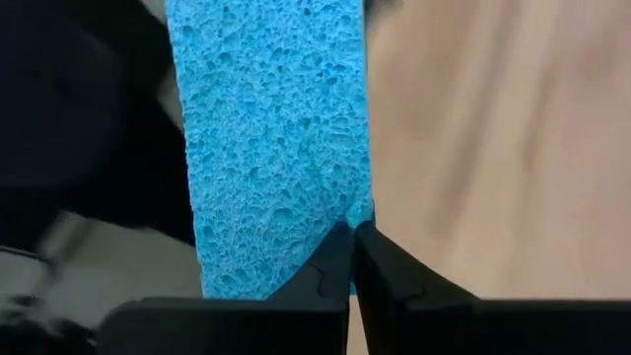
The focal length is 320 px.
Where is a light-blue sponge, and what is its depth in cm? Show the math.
Pixel: (268, 53)
Endpoints: (186, 150), (367, 141)
Size in the image = √((367 − 186)² + (150 − 141)²) = 181 px
Real size ≈ 6.3 cm
Distance = focal length × real size ÷ size in the image = 320 × 6.3 ÷ 181 = 11.1 cm
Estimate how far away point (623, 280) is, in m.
0.230
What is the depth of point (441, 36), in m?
0.383
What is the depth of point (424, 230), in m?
0.294
